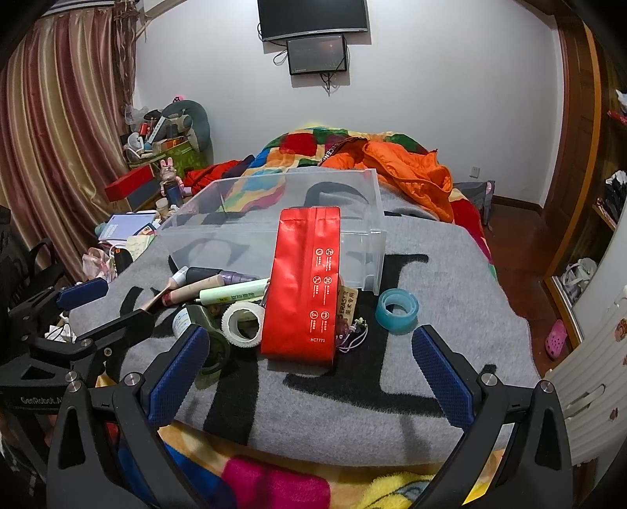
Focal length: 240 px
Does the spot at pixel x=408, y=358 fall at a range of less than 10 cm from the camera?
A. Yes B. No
B.

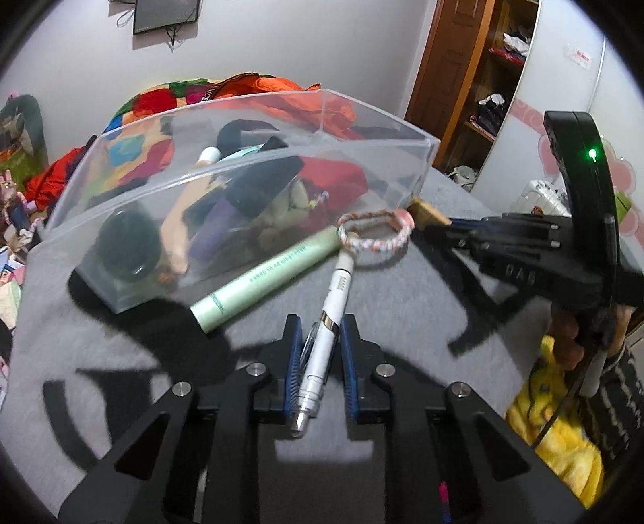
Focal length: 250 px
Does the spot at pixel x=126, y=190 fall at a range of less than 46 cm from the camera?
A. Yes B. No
A.

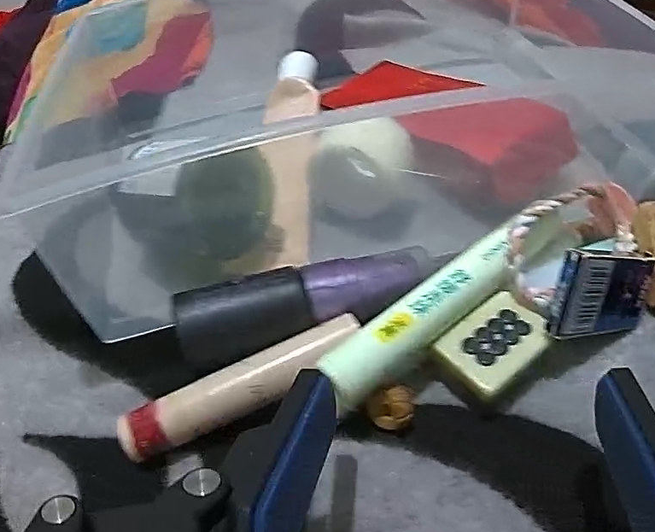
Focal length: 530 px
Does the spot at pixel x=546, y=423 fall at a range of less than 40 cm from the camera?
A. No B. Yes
B.

